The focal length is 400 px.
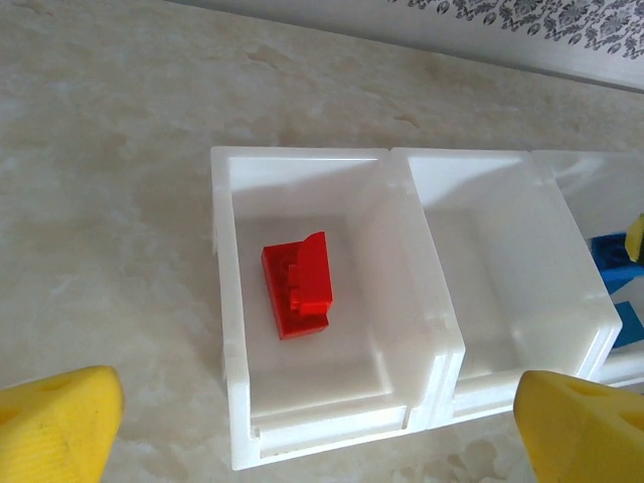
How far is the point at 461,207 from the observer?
359mm

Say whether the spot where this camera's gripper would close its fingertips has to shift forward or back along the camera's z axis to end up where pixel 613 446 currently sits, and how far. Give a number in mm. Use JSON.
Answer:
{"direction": "back", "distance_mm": 28}

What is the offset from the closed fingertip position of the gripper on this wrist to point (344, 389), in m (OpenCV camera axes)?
(0.019, 0.066, 0.179)

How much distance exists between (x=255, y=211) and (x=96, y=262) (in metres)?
0.117

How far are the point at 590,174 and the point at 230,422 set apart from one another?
1.156 ft

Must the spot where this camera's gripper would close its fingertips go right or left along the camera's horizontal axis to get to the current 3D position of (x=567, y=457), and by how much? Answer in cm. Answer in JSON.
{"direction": "right", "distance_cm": 4.9}

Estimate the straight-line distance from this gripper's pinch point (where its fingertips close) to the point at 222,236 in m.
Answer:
0.142

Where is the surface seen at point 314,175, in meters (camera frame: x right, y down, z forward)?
(-0.001, -0.047, 0.272)

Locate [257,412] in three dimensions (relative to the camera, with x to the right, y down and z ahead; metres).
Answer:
(-0.038, 0.108, 0.255)

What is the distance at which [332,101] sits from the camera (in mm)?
392

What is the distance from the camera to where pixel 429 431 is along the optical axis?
277 millimetres

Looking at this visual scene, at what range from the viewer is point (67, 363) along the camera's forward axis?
0.797 ft

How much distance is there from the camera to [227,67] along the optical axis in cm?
37.8

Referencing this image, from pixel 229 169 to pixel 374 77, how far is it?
0.831 feet

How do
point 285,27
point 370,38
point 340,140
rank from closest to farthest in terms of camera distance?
point 340,140, point 285,27, point 370,38

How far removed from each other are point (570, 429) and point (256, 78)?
378 millimetres

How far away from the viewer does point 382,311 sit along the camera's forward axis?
0.279 m

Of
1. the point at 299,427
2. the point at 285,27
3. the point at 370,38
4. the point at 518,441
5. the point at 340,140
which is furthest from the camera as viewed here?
the point at 370,38

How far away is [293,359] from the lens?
0.274 metres

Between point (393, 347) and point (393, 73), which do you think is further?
point (393, 73)

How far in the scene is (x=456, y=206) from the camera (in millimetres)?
355

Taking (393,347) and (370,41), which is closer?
(393,347)

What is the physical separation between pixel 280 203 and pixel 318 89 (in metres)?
0.160

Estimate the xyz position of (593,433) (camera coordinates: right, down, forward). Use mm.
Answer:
(49, 33, 70)

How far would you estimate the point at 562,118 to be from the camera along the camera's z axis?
471 mm

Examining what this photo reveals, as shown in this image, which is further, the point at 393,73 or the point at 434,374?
the point at 393,73

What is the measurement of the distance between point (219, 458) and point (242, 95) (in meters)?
0.299
